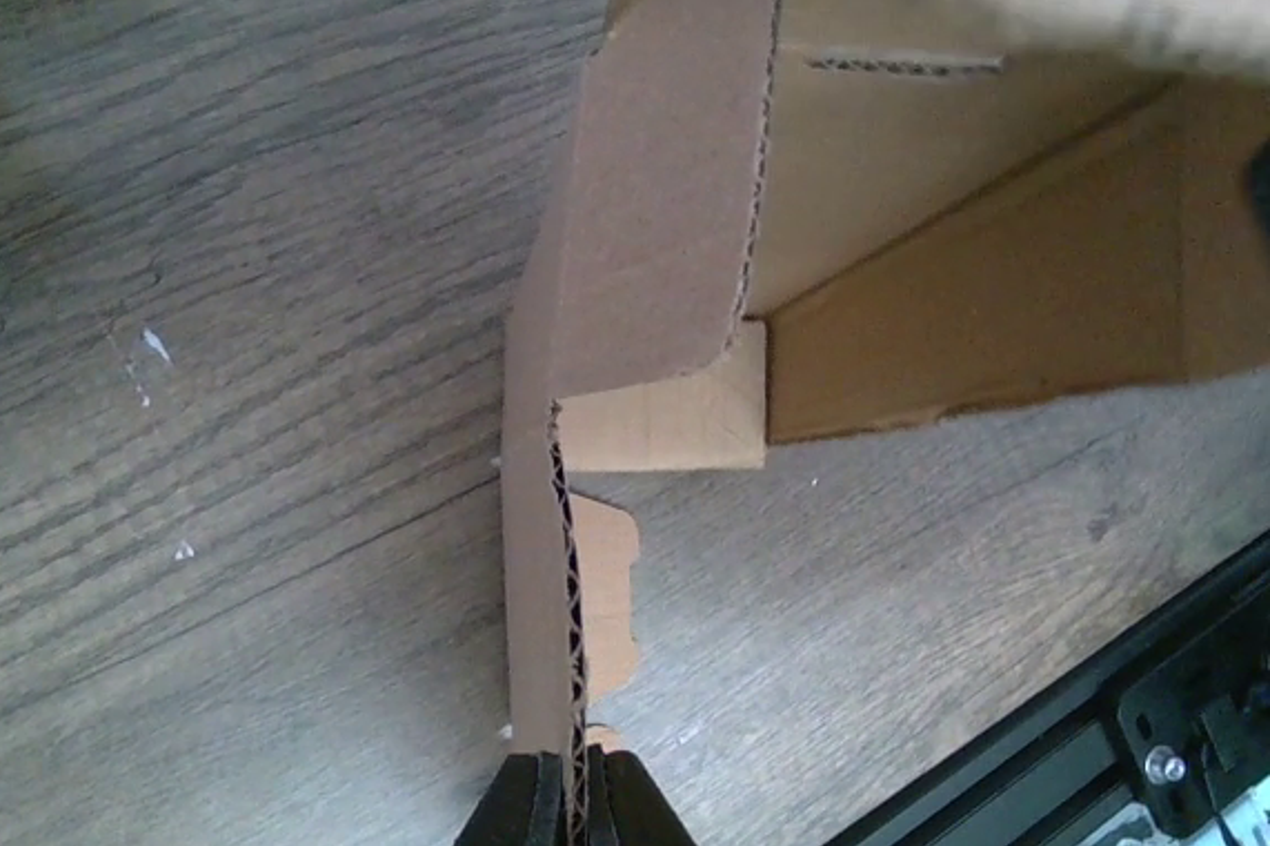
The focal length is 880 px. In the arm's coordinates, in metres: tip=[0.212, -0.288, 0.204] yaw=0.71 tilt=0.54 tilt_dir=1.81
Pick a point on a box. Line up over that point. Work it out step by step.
Box: pixel (841, 210)
Where the gripper would land: (413, 618)
Error right in the picture ~ 0.104 m
Error up in the picture ~ 0.112 m
Picture right, in the arm's axes = (cos(yaw), sin(yaw)) = (cos(0.71), sin(0.71)) = (0.758, 0.652)
Picture up, in the arm's axes = (-sin(yaw), cos(yaw)) = (-0.652, 0.758)
Move = error right * picture right + error up * picture up = 0.104 * (0.758, 0.652) + 0.112 * (-0.652, 0.758) = (0.006, 0.153) m
Target = tip + move = (0.212, -0.288) + (0.006, 0.153) = (0.218, -0.135) m
Length of the move = sqrt(0.006**2 + 0.153**2) = 0.153 m
Lined up to begin with (within 0.02 m)? 0.153 >= 0.02, so no
